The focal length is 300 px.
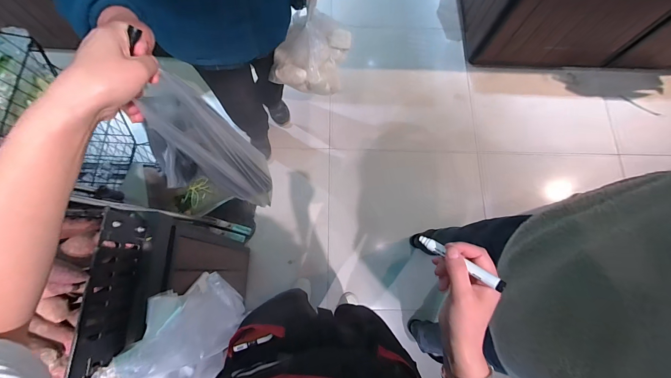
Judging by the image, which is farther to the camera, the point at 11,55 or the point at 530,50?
the point at 530,50

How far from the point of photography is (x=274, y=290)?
53.66 inches

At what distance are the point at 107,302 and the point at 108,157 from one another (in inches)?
28.17

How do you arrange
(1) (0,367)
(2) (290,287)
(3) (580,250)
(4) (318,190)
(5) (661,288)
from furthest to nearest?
(4) (318,190), (2) (290,287), (3) (580,250), (5) (661,288), (1) (0,367)

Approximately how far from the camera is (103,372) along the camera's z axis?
51.1 cm

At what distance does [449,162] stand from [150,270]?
143.3cm

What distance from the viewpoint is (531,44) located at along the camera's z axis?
1.61 meters

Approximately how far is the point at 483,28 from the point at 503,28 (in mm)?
101

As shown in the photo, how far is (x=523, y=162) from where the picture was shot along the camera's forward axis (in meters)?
1.65

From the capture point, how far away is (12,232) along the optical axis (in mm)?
241

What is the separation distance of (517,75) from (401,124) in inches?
29.34

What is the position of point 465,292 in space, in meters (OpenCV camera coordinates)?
(0.155, 0.123, 0.355)

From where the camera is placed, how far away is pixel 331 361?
1.142ft

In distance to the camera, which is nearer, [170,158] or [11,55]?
[170,158]

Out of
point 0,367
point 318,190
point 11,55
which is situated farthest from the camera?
point 318,190

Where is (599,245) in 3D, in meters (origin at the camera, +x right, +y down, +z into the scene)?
(0.398, 0.086, 0.450)

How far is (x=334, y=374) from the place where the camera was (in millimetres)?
321

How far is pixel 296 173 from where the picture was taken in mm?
1539

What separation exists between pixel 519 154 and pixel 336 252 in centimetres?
114.7

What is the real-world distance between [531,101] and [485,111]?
348mm

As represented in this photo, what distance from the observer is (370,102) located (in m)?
1.71

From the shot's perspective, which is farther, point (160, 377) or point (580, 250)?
point (160, 377)

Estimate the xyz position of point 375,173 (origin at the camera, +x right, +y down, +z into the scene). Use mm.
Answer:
(225, -85, 1656)
